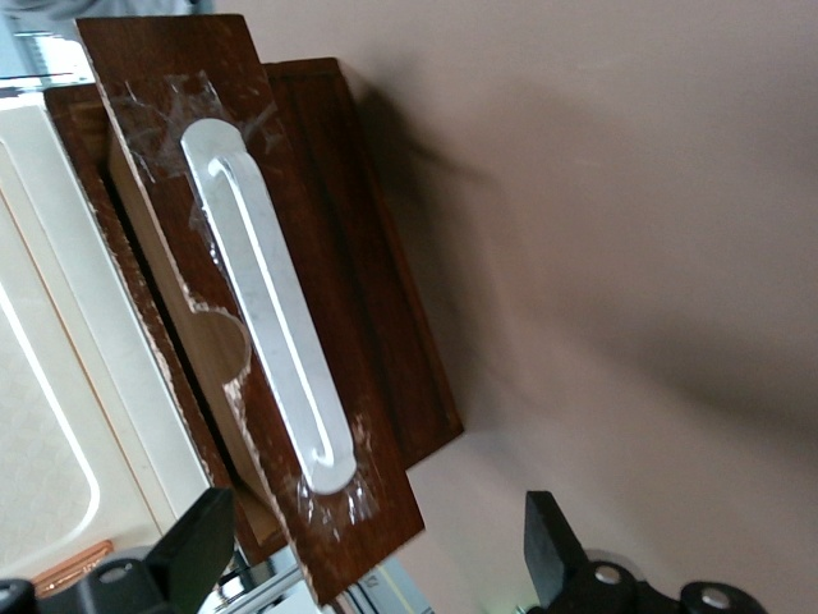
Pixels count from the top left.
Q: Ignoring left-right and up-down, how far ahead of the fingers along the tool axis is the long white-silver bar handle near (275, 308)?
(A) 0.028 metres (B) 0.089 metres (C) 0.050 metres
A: (B) 0.089 metres
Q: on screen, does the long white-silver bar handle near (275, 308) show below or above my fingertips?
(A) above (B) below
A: (A) above
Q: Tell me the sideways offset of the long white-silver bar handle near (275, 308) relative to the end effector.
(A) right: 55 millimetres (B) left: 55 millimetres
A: (B) left: 55 millimetres
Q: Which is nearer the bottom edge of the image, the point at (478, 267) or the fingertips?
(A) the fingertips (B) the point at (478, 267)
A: (A) the fingertips
